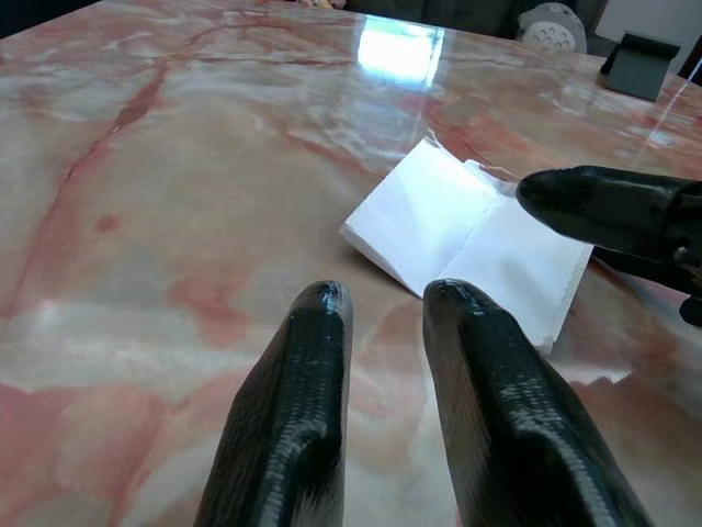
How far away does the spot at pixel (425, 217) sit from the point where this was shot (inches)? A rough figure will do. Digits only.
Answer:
9
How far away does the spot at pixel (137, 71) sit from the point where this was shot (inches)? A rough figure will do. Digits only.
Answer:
15
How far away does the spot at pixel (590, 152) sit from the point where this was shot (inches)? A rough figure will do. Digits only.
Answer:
16
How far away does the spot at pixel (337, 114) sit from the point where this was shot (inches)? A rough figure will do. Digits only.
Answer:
14
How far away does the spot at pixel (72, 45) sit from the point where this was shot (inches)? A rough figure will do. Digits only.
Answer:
16
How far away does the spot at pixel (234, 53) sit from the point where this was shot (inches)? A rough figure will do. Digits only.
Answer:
18
